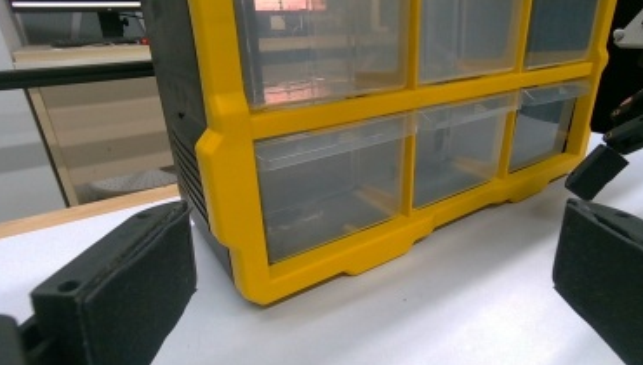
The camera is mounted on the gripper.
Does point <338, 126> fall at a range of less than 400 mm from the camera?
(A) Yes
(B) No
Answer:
(A)
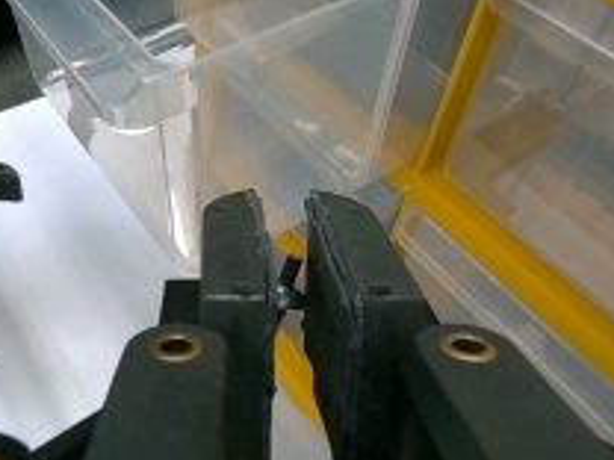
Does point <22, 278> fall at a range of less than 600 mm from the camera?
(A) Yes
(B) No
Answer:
(A)
